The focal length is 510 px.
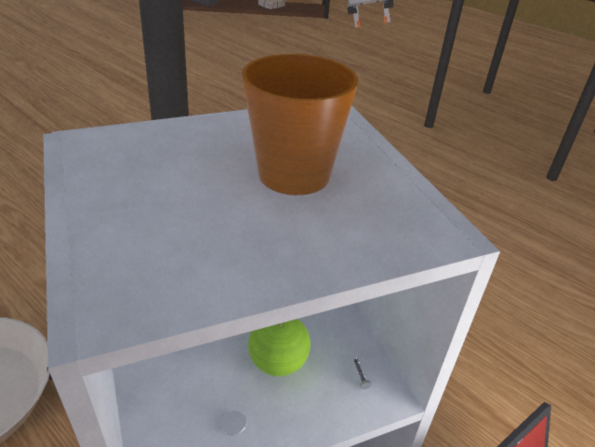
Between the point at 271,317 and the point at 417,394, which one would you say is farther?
the point at 417,394

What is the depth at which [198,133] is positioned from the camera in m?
0.505

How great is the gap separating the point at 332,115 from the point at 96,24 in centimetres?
198.6

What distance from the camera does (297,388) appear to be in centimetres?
53.1

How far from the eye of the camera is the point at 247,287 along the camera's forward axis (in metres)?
0.345

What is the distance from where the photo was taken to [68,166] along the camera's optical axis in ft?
1.466

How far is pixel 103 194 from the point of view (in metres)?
0.418

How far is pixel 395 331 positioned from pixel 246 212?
23.5cm

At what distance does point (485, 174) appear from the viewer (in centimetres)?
132.3

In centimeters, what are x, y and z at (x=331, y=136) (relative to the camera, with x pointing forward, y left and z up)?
(39.8, -2.7, 6.8)

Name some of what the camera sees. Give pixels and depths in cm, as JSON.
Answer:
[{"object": "cup", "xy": [294, 124], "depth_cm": 37.9}]

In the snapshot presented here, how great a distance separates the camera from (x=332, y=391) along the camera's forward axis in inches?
20.89

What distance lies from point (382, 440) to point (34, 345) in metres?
0.548

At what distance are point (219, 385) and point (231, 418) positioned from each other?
0.042 meters

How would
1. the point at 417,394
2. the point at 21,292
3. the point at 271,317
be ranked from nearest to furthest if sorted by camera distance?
the point at 271,317 → the point at 417,394 → the point at 21,292

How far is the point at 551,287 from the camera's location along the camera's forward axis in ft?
3.292

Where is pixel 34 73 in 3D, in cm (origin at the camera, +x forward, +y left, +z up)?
(165.0, 84.3, 48.2)
